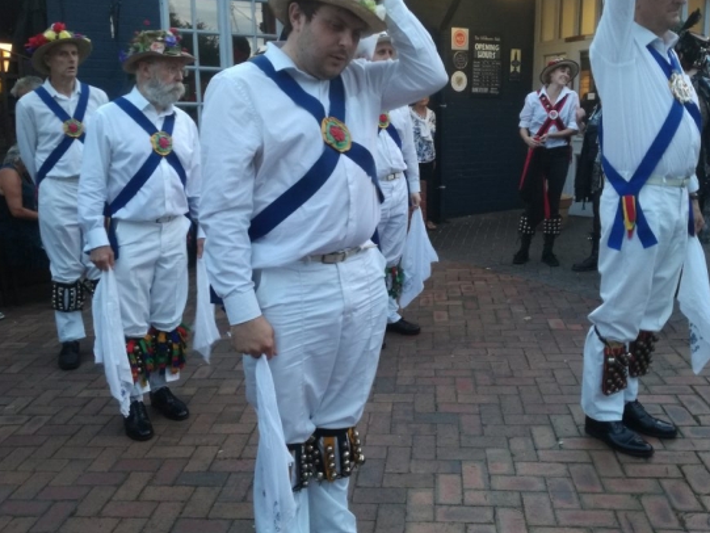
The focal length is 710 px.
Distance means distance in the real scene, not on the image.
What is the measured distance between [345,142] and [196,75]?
632 cm

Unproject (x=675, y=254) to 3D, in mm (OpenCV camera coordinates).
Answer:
(1539, -60, 3355)

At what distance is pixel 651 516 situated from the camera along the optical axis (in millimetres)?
2924

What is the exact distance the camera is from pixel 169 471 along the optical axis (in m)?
3.49

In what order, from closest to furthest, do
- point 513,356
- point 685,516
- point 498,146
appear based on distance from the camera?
point 685,516, point 513,356, point 498,146

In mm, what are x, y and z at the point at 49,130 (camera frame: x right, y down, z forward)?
(-2167, -964, 5093)

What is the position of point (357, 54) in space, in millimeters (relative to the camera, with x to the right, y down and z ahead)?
(10, -773, 2577)

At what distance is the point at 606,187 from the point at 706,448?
4.57 feet

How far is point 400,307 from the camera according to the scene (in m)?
5.51

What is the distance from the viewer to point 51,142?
5.11 meters

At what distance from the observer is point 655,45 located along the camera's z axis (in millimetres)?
3201

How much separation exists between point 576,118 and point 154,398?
5.36m

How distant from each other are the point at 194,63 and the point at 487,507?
6465 millimetres

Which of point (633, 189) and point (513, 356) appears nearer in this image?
point (633, 189)

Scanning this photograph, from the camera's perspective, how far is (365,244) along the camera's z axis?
2.46 m

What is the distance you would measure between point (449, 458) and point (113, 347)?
70.5 inches

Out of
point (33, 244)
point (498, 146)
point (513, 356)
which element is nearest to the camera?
point (513, 356)

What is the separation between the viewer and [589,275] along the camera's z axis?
7142mm

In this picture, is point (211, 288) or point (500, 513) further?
point (500, 513)

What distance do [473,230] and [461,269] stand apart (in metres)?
2.21

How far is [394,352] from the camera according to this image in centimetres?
510

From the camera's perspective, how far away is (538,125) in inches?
296

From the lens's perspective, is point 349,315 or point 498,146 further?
point 498,146
